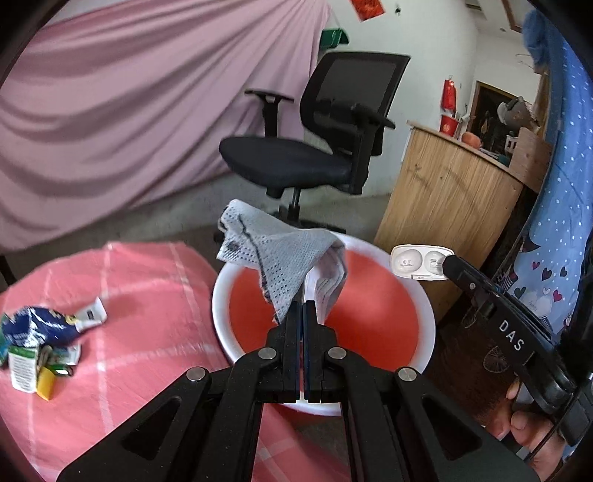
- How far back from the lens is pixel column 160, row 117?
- Somewhere near 0.672 meters.
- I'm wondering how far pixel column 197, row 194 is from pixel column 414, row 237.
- I'd say 0.990 meters.
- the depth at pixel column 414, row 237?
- I'd estimate 0.703 meters.
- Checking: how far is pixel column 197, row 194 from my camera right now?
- Roughly 1.042 meters from the viewpoint.
